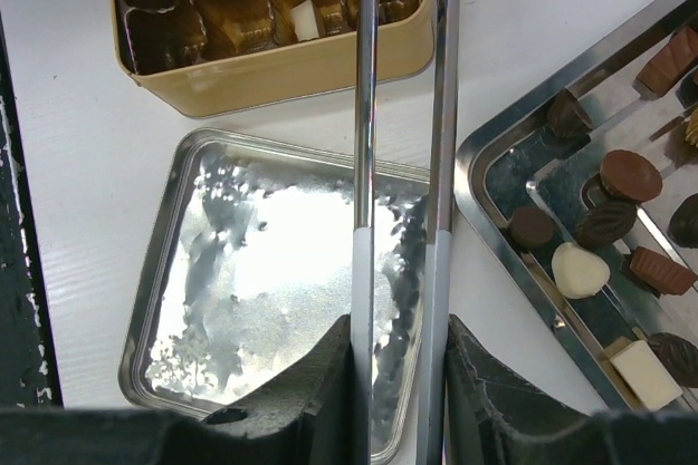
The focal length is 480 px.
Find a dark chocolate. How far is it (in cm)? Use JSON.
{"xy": [684, 361], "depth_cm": 26.7}
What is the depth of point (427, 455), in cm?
11.0
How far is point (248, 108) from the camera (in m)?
0.32
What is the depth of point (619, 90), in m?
0.29
